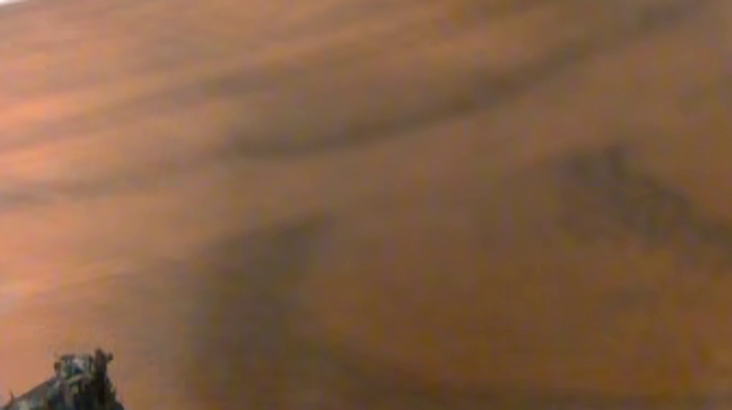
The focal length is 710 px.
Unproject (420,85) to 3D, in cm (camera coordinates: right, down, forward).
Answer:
(1.1, -2.5, 14.3)

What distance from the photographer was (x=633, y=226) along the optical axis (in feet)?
0.435

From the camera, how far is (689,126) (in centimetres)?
13.5

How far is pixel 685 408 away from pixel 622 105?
0.059 m

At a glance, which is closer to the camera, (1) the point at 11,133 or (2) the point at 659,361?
(2) the point at 659,361

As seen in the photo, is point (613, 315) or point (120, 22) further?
point (120, 22)

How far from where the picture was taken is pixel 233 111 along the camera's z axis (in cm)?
14.7

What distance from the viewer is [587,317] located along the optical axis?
130 millimetres

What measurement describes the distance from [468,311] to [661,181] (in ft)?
0.151

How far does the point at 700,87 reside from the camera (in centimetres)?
13.6

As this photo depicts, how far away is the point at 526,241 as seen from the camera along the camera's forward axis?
134 millimetres

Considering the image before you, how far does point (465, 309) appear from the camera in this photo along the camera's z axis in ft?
0.438

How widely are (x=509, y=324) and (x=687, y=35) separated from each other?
0.232 ft

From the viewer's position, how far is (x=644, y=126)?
13.6 cm

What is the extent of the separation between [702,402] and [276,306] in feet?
0.265

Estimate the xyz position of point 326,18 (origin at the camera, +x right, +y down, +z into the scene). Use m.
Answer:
(-0.008, -0.039, 0.148)

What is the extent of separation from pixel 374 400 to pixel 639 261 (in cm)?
5.6

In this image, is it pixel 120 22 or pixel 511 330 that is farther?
pixel 120 22

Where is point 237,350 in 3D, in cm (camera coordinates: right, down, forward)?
(-2.3, 2.7, 13.7)

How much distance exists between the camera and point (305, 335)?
136 mm
